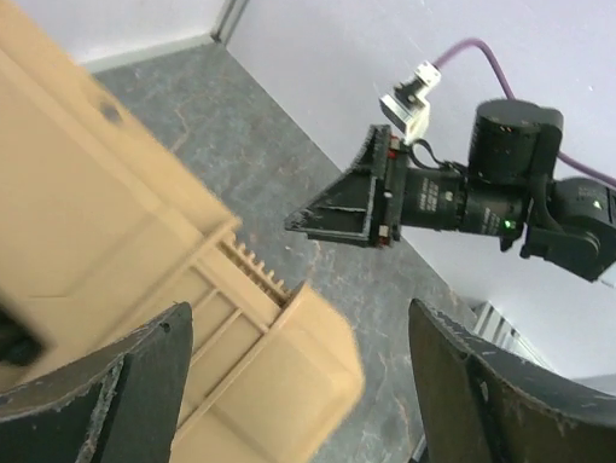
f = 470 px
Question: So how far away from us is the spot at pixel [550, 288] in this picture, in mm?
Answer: approximately 823 mm

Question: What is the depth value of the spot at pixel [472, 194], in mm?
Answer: approximately 407 mm

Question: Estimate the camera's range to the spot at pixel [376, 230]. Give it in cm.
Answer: approximately 42.3 cm

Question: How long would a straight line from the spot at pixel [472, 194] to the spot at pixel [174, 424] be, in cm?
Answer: approximately 34.2 cm

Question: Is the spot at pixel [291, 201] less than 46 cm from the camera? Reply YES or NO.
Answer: NO

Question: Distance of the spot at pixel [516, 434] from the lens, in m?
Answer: approximately 0.072 m

